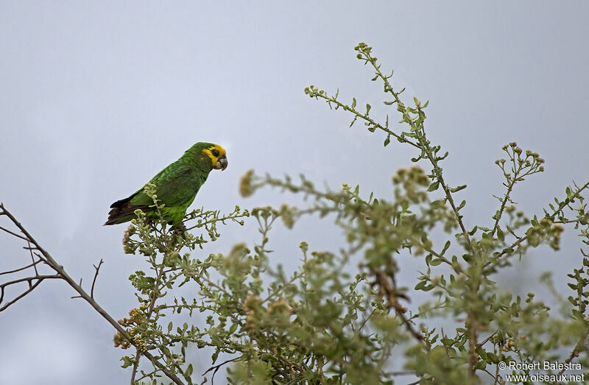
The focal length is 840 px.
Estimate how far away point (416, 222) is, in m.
0.764
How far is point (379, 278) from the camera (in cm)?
73.3
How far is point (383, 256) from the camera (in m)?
0.715
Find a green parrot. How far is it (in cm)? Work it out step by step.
Location: (174, 186)
Opposite edges: (104, 223), (224, 151)
Apparent size = √((224 − 104)² + (223 − 151)²) = 140 px
True size ≈ 24.2 cm
Distance = focal length × true size / apparent size = 840 × 24.2 / 140 = 145.2 cm
